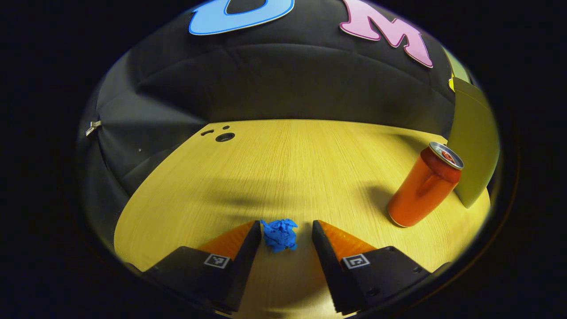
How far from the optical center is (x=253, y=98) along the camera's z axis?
0.350 meters

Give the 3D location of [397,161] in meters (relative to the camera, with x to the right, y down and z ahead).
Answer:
(0.249, -0.007, 0.237)

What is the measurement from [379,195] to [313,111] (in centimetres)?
31.2

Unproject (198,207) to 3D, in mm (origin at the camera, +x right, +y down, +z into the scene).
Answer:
(-121, 69, 168)

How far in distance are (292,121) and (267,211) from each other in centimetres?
32.8

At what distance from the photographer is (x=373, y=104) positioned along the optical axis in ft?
1.081

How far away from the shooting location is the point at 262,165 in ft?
0.799

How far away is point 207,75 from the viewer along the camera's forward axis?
27.3cm

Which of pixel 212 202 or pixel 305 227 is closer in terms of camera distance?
pixel 305 227

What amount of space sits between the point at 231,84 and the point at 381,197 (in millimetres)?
437

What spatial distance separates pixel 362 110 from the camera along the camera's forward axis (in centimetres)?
35.4

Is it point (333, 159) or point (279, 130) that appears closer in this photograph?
point (333, 159)

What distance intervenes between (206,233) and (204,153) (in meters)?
0.213

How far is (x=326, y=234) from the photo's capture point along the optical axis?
0.353 ft

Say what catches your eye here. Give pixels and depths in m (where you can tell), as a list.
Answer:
- blue crumpled paper [279,235]: 0.124 m
- orange pop can [423,188]
- green bin [474,142]
- wooden desktop [288,168]: 0.234 m

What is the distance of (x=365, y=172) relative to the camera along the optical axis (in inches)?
8.53

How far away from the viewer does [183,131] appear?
1.310 ft
